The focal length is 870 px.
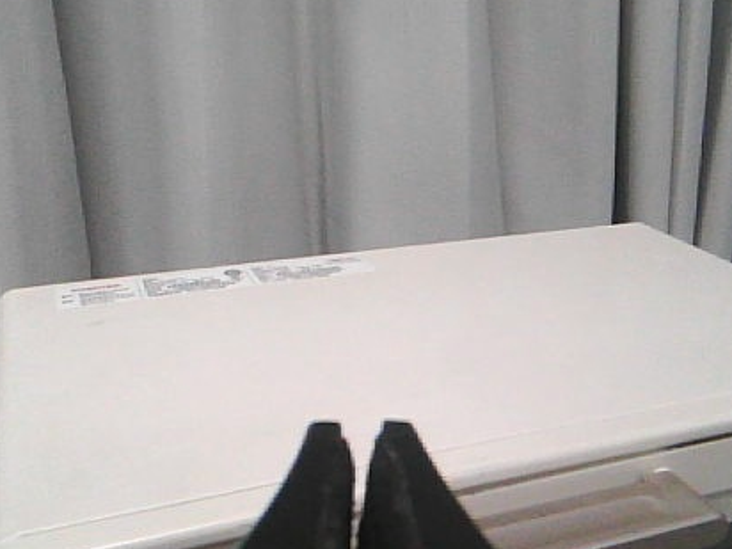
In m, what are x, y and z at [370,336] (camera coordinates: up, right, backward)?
(-0.025, 0.002, -0.360)

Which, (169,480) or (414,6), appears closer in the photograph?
(169,480)

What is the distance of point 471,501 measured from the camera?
27.5 cm

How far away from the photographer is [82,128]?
1.695 feet

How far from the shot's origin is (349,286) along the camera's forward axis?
0.41 m

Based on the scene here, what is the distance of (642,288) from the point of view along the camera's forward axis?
0.42m

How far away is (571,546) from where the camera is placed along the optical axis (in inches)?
10.54

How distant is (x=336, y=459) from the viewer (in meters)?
0.10

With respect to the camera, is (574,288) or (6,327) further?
(574,288)

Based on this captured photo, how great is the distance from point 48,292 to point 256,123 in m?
0.20

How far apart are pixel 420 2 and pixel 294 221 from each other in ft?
0.54

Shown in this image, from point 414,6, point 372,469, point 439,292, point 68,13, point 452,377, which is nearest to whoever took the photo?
point 372,469

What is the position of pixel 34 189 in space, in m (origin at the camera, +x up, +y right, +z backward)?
(0.048, -0.184, -0.487)

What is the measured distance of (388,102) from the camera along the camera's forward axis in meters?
0.56

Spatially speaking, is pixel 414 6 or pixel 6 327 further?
pixel 414 6

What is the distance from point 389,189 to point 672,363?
0.886 feet

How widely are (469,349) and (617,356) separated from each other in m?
0.06

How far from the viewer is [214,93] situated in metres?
0.52

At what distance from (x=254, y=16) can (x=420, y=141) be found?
0.13 metres

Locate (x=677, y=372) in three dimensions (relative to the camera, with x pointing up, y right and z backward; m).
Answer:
(-0.037, 0.118, -0.334)

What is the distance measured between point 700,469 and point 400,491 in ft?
0.81

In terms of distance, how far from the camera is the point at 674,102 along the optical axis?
25.51 inches

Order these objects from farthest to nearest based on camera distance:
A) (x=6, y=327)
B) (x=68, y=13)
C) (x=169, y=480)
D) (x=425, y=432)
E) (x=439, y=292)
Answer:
(x=68, y=13) > (x=439, y=292) > (x=6, y=327) > (x=425, y=432) > (x=169, y=480)
